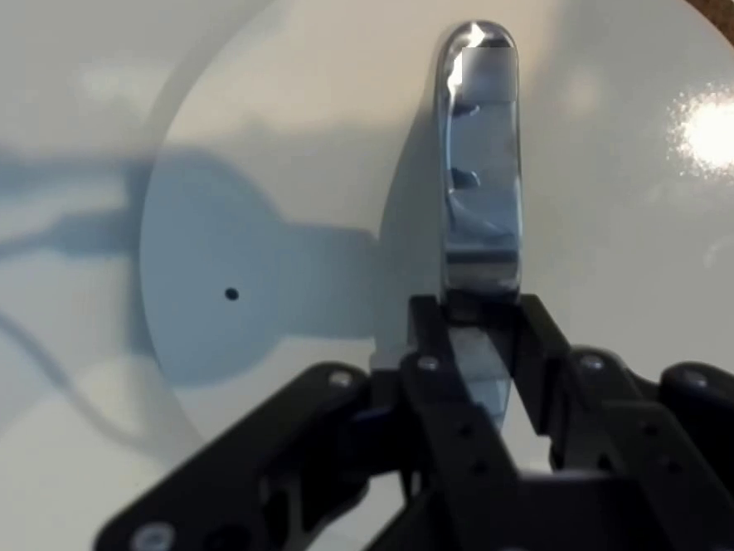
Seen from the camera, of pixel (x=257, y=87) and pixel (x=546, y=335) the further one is pixel (x=257, y=87).
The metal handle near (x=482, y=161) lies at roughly 16 centimeters from the camera.
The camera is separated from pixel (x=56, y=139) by 20 centimeters.
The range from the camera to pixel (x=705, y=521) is 8 centimeters.
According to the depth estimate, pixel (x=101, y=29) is 19 centimeters from the camera.
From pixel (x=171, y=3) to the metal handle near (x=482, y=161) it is 11 centimeters.
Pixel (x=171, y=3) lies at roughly 18 centimeters from the camera.
